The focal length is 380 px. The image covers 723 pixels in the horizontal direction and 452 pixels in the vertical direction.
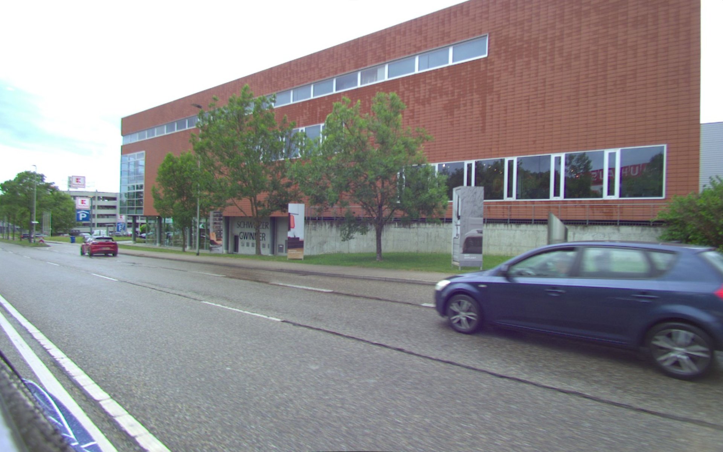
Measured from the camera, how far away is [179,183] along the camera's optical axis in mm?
31498

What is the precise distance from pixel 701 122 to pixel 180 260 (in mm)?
28585

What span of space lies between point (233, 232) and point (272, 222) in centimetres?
721

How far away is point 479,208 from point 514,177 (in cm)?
939

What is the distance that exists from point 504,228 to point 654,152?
35.1 feet

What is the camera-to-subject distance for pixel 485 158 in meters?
23.2

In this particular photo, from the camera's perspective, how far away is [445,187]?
16705mm

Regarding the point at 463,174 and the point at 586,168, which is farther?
the point at 586,168

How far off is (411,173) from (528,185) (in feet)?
47.3

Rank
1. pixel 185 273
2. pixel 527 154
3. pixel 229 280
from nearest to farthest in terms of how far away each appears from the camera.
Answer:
1. pixel 229 280
2. pixel 185 273
3. pixel 527 154

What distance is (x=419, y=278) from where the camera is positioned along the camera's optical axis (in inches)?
487

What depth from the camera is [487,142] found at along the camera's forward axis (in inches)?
910

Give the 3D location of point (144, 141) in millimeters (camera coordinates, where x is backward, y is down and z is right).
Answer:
(-49880, -10798, -28072)

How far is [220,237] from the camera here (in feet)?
89.5

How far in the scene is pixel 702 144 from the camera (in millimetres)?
17375

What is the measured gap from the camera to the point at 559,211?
68.3 ft

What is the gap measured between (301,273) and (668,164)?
59.3ft

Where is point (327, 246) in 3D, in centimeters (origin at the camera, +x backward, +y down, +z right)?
(-2845, 158, -220)

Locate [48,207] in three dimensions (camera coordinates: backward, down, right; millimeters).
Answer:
(-55682, -2429, -45649)

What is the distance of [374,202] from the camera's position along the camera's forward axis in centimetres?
1800

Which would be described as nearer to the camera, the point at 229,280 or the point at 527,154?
the point at 229,280

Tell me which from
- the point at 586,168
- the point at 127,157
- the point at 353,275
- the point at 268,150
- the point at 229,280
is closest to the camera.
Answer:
the point at 229,280

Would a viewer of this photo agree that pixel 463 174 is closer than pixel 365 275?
No
